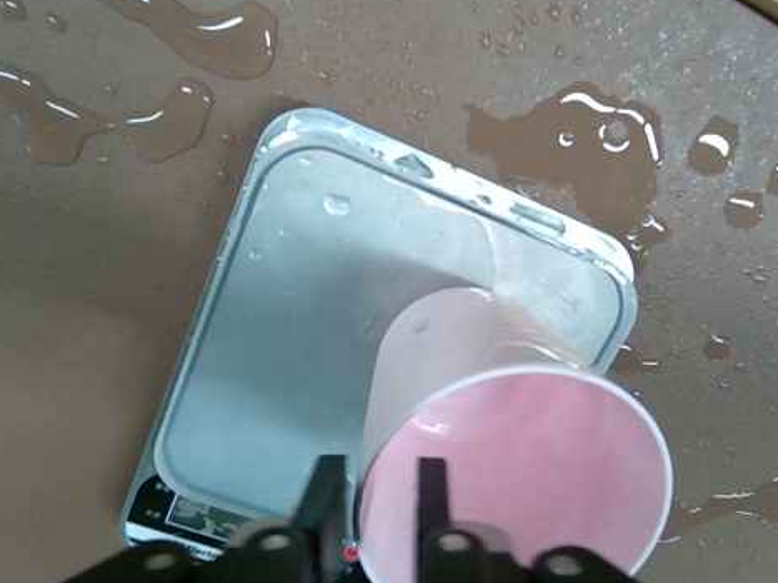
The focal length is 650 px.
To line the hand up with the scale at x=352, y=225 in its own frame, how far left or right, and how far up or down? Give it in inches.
left by 0.5, up by 2.9

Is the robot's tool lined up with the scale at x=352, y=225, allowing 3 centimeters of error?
no

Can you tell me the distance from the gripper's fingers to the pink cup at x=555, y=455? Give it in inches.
2.5

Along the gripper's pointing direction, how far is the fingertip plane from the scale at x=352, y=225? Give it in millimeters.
53

